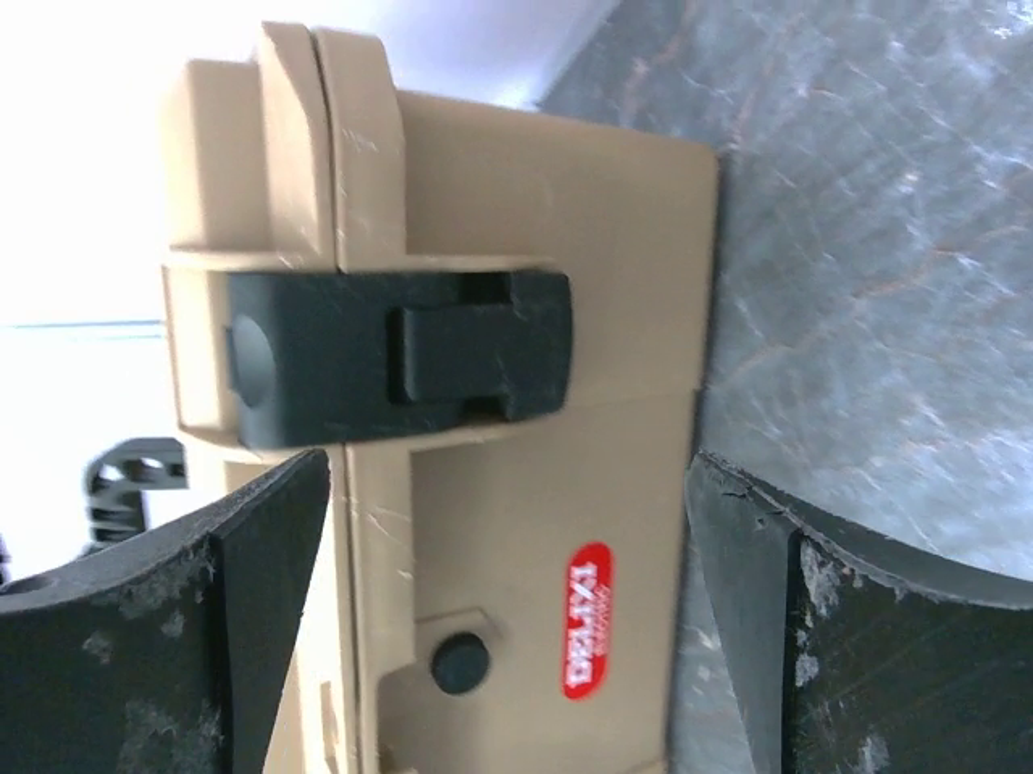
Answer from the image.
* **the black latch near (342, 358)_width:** 4.9 cm
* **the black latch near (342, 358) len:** 10.8 cm
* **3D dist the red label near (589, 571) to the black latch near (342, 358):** 15.9 cm
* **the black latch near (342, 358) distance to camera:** 18.1 cm
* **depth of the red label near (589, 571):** 28.2 cm
